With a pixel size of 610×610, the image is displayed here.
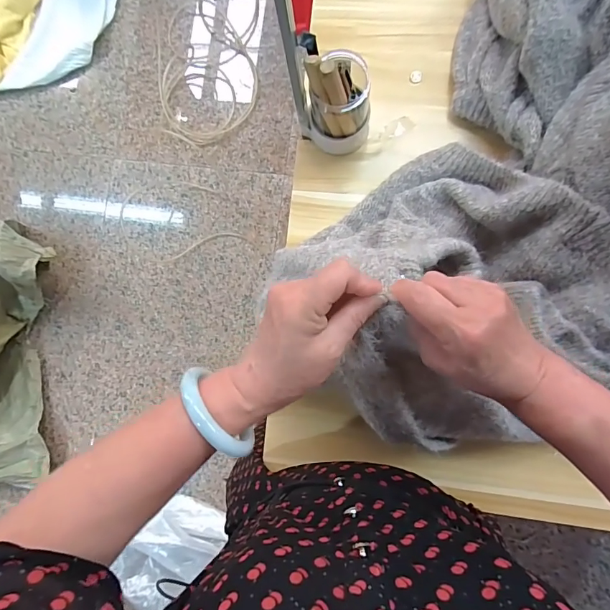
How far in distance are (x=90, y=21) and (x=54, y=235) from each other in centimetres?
75.8

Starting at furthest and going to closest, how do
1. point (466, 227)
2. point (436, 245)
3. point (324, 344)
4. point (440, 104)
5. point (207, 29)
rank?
point (207, 29) > point (440, 104) > point (466, 227) > point (436, 245) > point (324, 344)

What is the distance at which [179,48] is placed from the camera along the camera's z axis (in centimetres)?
136.0

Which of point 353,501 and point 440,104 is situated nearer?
point 353,501

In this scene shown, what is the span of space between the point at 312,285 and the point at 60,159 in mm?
1521

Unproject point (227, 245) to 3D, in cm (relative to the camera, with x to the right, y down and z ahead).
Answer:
(-25.4, -19.7, 132.3)

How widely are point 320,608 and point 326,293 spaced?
0.542 ft

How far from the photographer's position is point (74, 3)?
140.4 cm

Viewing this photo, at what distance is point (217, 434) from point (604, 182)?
1.384ft

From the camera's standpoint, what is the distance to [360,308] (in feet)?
0.867

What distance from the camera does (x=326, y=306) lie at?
24.4cm

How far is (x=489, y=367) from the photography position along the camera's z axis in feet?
0.842

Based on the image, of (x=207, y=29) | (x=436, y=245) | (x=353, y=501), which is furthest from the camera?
(x=207, y=29)

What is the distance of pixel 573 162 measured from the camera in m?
0.413

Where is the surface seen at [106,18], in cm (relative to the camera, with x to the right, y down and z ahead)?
(-69.2, -100.0, 140.3)

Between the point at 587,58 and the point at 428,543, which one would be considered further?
the point at 587,58

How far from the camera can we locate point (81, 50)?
4.578 feet

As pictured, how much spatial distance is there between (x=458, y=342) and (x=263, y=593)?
6.99 inches

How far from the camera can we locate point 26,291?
1299 millimetres

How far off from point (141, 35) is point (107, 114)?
0.293 m

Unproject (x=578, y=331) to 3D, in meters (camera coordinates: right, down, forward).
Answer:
(0.302, 0.029, 0.445)

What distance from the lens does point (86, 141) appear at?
4.556 feet
